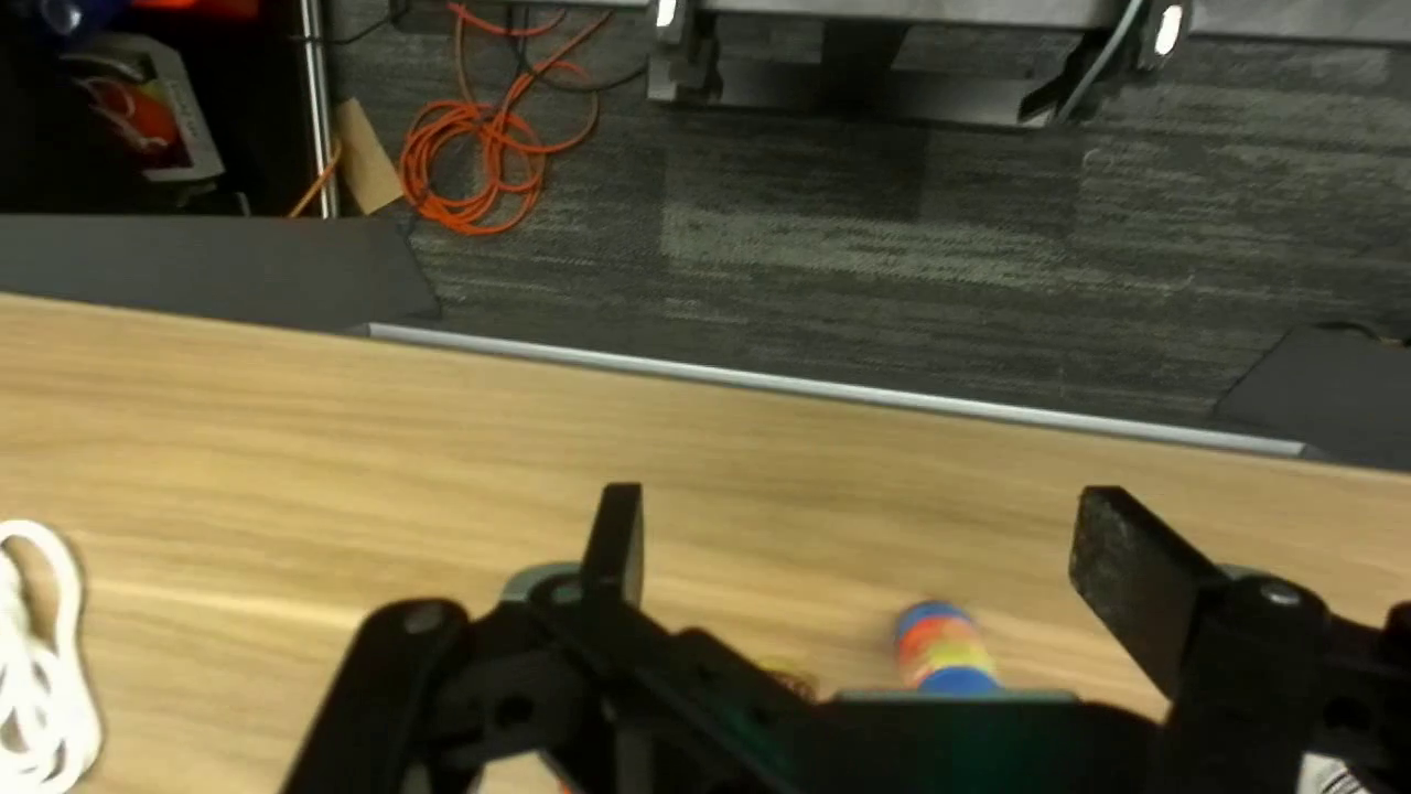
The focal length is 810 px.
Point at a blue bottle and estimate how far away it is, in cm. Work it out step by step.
Location: (943, 645)
Opposite edges: (900, 672), (982, 636)
Apparent span = √((982 − 900)² + (672 − 636)²) = 90 px
Real span ≈ 3.3 cm
Distance = focal length × real span ÷ apparent span = 810 × 3.3 ÷ 90 = 29.7 cm
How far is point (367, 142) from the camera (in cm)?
144.9
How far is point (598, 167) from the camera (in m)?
1.42
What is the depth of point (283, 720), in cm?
37.3
